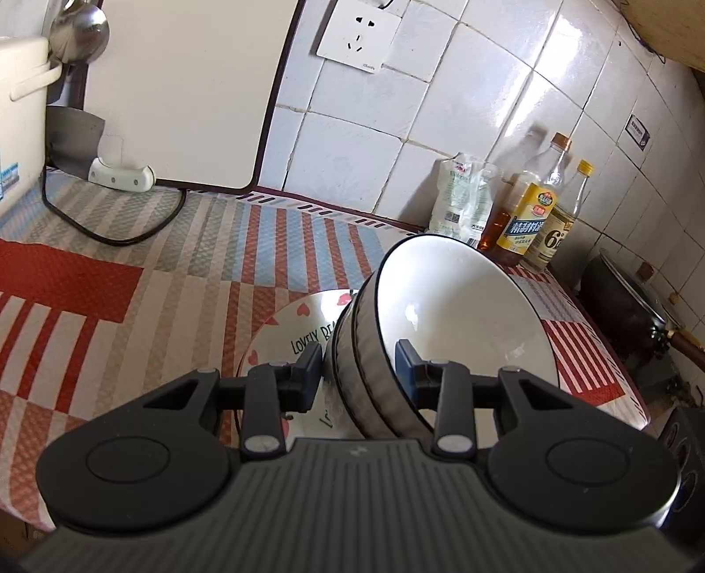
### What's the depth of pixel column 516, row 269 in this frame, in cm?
About 57 centimeters

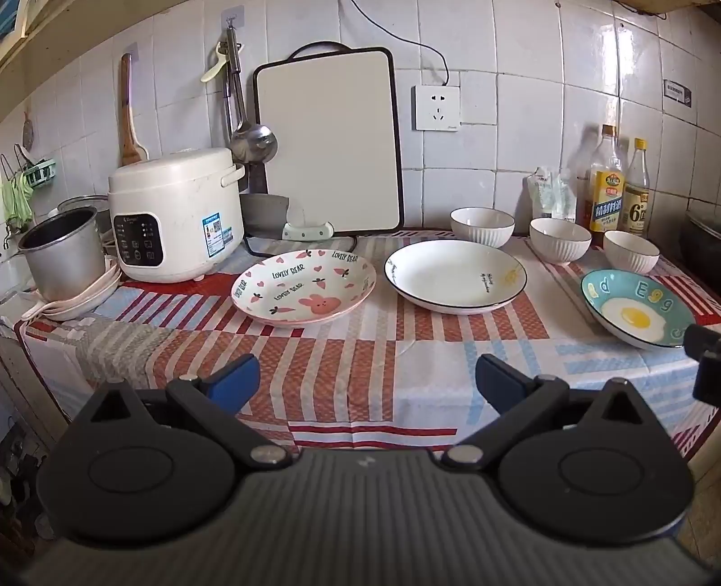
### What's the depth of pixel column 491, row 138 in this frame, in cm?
About 60 centimeters

